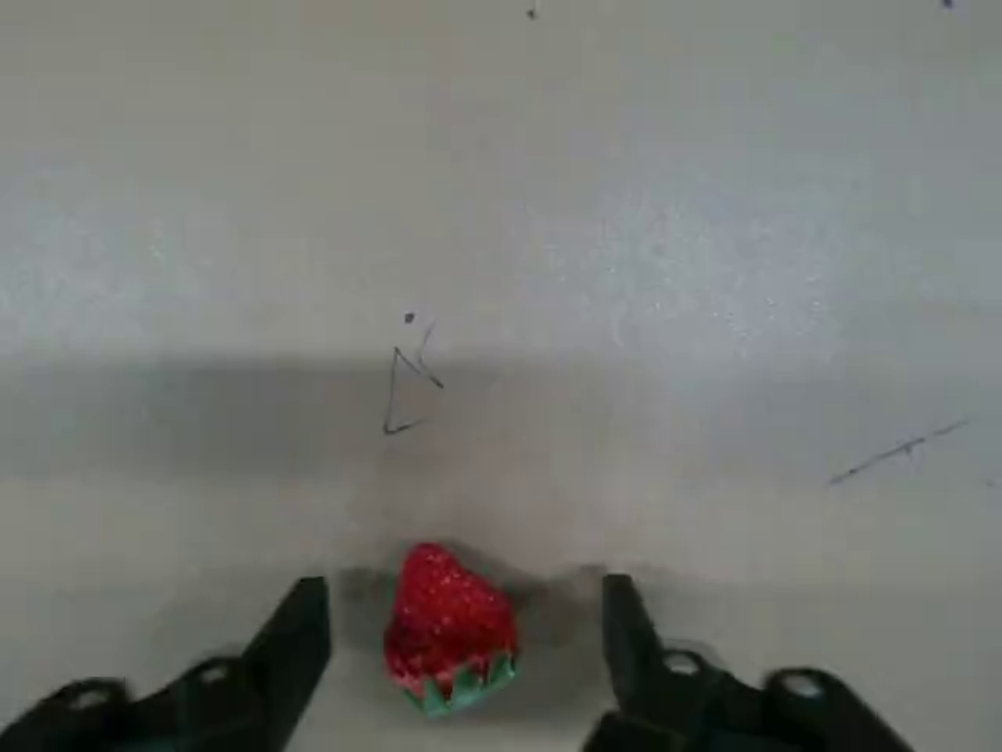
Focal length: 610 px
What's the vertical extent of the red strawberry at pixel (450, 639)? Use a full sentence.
The red strawberry at pixel (450, 639) rises 2.8 cm from the table.
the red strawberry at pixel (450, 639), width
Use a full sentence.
The width across the red strawberry at pixel (450, 639) works out to 3.0 cm.
